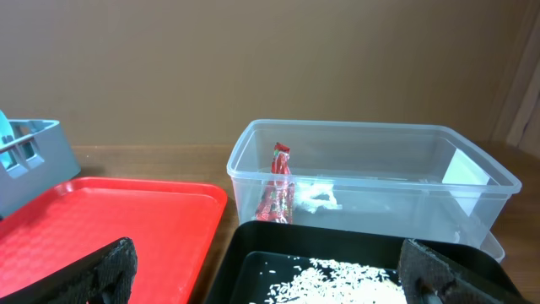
the black tray at x=272, y=241 forward distance from tips along the gripper's axis: 0.18 metres.
the red wrapper at x=274, y=209 approach depth from the gripper tips: 0.19 metres.
